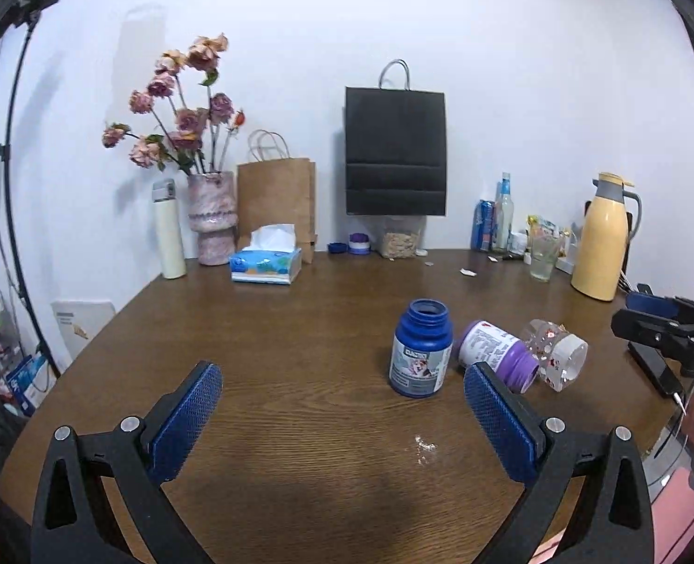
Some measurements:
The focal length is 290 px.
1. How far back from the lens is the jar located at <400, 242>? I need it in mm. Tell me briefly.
735mm or so.
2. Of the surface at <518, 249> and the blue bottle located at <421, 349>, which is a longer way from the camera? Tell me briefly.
The surface at <518, 249>, by depth.
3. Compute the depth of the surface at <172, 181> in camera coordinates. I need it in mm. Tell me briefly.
It's roughly 538mm from the lens.
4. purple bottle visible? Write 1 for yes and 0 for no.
1
